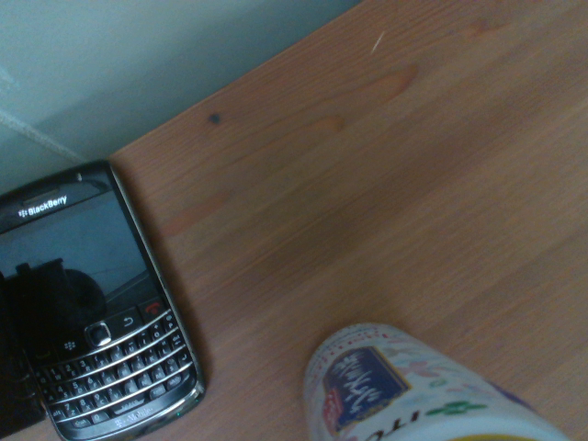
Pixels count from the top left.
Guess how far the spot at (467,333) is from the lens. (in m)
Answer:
0.279 m
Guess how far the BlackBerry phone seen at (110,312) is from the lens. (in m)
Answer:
0.259 m
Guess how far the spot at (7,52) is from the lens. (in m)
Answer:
0.243 m
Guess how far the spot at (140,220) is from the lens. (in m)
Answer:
0.270 m
